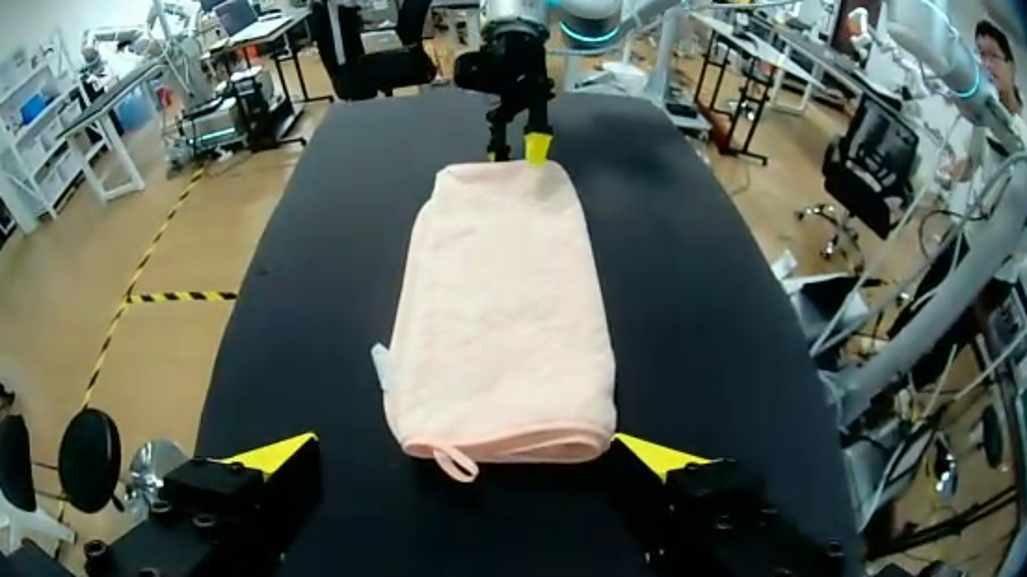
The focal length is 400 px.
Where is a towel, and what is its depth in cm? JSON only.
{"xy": [499, 369], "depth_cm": 30.4}
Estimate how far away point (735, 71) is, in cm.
245.2
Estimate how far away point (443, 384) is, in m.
0.304
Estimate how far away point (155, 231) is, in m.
1.616
